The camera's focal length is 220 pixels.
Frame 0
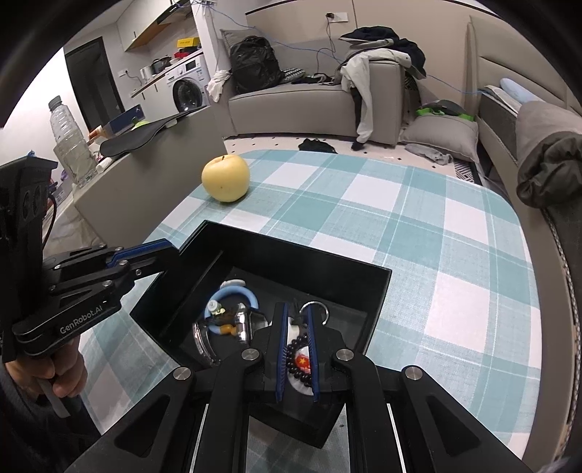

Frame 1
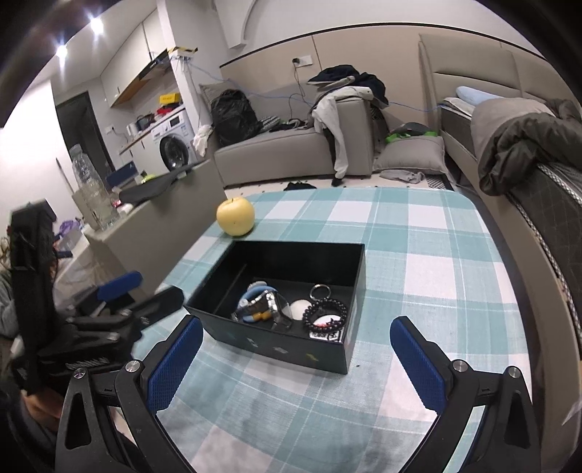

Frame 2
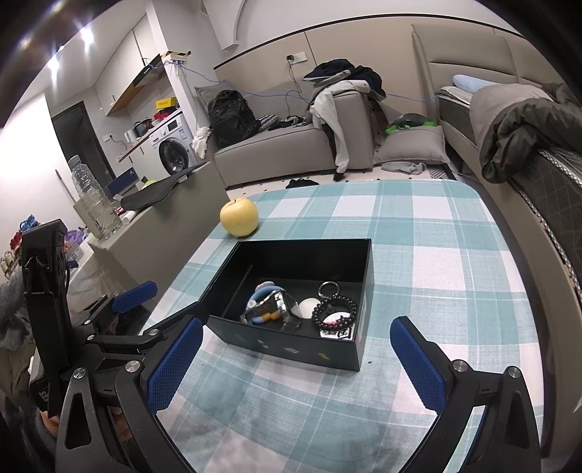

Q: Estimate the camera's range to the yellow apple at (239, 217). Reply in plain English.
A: The scene depth at the yellow apple at (239, 217) is 39.9 cm.
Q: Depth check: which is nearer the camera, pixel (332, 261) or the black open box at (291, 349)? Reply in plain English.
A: When pixel (332, 261) and the black open box at (291, 349) are compared by distance to the camera, the closer is the black open box at (291, 349).
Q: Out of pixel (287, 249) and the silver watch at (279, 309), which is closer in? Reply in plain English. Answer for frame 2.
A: Out of pixel (287, 249) and the silver watch at (279, 309), closest to the camera is the silver watch at (279, 309).
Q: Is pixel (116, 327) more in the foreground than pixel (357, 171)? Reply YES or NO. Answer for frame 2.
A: YES
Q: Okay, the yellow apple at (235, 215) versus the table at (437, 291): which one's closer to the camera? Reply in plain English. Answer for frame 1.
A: Weighing the yellow apple at (235, 215) against the table at (437, 291) for camera distance, the nearer is the table.
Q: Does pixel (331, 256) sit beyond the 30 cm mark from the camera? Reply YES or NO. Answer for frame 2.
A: NO
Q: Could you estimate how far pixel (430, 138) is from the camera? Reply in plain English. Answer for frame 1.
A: Pixel (430, 138) has a depth from the camera of 117.0 cm.
